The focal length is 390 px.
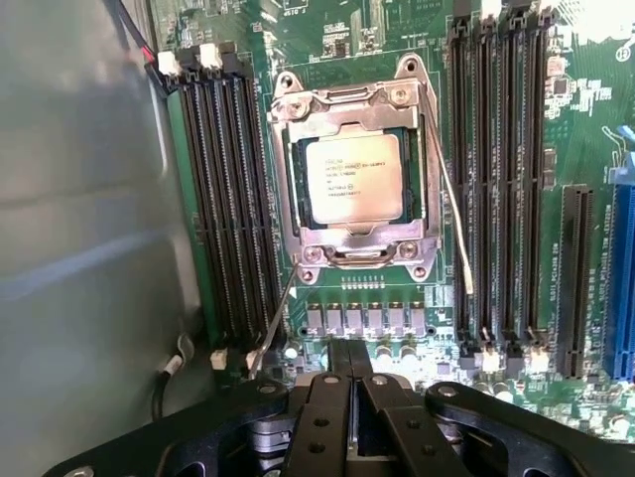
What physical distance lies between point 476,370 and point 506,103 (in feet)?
0.427

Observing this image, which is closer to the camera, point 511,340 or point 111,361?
point 111,361

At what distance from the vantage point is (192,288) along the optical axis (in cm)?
22.0

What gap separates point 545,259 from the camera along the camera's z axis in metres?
0.181

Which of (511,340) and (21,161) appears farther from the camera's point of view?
(511,340)

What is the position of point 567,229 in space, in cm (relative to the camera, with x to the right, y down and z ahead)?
(11.2, -0.6, 17.4)

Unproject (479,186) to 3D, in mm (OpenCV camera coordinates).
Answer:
(73, -25, 175)

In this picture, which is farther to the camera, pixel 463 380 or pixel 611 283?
pixel 463 380

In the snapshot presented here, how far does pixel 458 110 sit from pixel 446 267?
0.239ft

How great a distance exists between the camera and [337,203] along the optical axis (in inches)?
7.28

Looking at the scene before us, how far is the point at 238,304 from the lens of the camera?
0.702ft

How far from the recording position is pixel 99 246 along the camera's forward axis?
0.505ft

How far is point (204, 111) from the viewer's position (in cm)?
19.0

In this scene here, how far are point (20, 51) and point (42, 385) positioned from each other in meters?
0.108

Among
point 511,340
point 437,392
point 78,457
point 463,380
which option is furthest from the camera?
point 463,380

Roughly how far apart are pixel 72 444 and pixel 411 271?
0.515 feet

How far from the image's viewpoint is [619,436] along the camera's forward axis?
195 millimetres

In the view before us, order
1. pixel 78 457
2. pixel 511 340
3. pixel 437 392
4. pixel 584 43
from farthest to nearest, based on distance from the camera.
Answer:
pixel 511 340
pixel 584 43
pixel 437 392
pixel 78 457

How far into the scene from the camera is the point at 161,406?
0.183m

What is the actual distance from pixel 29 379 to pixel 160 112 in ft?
0.424

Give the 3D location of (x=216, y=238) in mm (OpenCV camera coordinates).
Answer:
(-53, -2, 208)

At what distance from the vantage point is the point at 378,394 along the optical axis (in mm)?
102

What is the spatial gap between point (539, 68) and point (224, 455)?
0.180m
